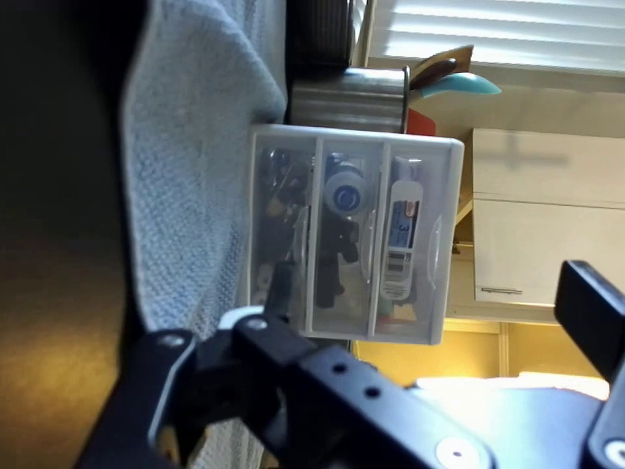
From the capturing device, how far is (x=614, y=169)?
6.085ft

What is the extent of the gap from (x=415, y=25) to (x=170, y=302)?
4.519 feet

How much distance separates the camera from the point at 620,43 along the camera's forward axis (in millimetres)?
1322

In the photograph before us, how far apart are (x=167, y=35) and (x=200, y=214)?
0.106 metres

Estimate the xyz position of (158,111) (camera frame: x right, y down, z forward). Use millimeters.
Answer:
(-59, -47, 188)

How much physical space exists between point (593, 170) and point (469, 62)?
4.955 ft

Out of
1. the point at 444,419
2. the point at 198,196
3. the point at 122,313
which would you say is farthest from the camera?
the point at 198,196

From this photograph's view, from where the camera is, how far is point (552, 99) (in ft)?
5.423

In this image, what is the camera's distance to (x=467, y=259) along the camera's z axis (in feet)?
8.211

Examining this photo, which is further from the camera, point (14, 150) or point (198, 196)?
point (198, 196)

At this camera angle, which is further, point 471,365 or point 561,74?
point 471,365

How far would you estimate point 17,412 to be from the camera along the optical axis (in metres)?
0.124

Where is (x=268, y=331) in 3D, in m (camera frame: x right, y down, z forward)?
(-0.010, 0.023, 0.114)

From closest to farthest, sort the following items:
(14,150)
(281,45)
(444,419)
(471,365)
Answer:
(444,419) → (14,150) → (281,45) → (471,365)

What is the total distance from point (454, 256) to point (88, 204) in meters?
2.561

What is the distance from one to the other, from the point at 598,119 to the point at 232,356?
79.93 inches

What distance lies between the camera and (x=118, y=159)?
165 mm

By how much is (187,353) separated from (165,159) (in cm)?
11.6

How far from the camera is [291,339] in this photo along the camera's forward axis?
0.359 feet

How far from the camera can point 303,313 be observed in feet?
1.328

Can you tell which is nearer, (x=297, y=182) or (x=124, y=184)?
(x=124, y=184)

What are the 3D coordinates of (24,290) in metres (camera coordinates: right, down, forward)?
(-0.071, 0.014, 0.124)

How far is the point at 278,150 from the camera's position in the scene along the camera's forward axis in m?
0.387
